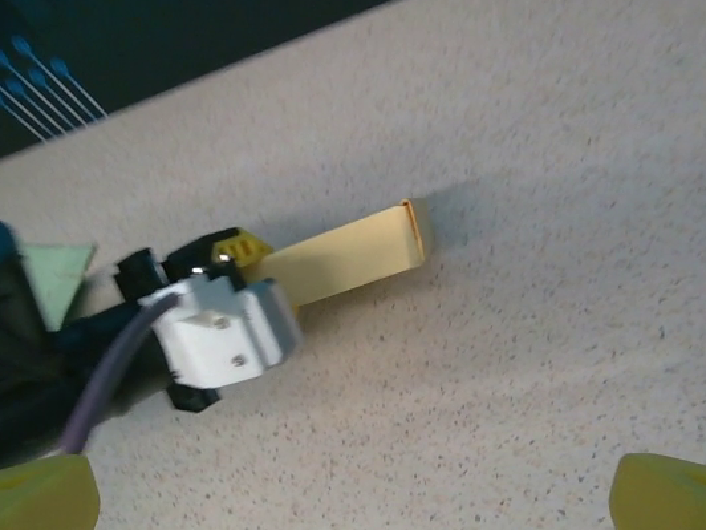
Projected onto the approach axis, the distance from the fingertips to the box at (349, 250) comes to 24.1 cm.
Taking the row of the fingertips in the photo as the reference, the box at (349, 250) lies above it.
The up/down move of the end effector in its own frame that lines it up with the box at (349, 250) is 5.3 cm down.
